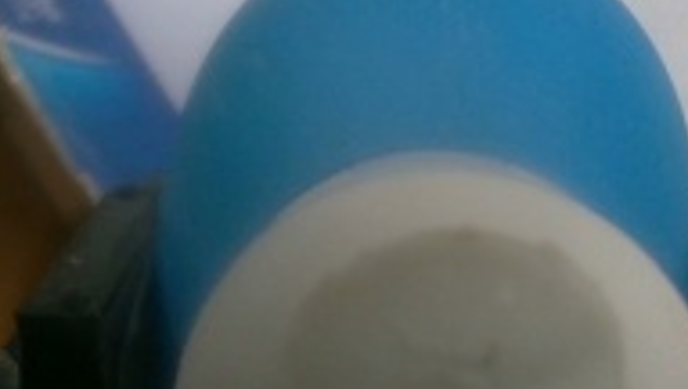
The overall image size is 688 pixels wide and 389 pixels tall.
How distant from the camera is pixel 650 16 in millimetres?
418

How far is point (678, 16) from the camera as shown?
0.417 m

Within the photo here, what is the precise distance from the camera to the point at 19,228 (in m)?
0.401

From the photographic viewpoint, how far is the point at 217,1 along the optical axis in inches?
16.91

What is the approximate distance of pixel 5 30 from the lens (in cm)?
28.3
